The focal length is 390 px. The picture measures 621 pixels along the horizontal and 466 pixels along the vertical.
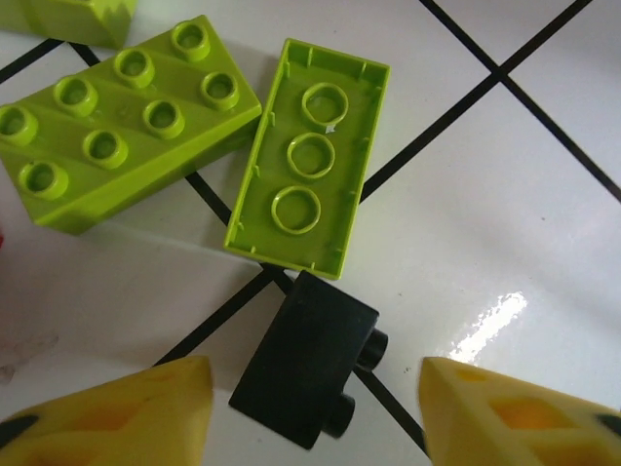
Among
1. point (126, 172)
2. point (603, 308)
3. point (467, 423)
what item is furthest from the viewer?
point (603, 308)

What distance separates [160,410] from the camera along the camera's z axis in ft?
0.216

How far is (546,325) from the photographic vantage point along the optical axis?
0.114 m

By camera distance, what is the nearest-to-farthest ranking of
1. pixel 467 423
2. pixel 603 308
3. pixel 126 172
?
pixel 467 423 → pixel 126 172 → pixel 603 308

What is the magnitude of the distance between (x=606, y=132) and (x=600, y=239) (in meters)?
0.037

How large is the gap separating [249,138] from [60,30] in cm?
6.3

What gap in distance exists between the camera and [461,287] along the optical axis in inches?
4.53

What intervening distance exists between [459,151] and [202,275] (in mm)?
88

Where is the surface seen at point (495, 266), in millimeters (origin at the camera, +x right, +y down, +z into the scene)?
(56, 10, 117)

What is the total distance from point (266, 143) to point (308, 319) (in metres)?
0.052

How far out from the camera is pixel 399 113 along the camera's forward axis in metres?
0.124

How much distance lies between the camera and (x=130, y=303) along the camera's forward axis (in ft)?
0.354

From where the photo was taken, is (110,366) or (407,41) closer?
(110,366)

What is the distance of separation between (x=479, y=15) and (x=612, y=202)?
0.250 feet

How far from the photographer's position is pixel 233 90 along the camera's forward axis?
0.097 metres

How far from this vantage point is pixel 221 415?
104 mm

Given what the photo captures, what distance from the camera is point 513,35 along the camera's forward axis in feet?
0.432

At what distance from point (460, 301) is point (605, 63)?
98mm

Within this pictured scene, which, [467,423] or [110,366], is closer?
[467,423]

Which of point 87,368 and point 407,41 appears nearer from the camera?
point 87,368

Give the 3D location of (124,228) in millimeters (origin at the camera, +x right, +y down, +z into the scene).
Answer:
(-54, -1, 111)

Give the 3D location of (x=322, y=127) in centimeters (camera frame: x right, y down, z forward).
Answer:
(0.3, -2.9, 10.8)

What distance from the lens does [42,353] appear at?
0.104m
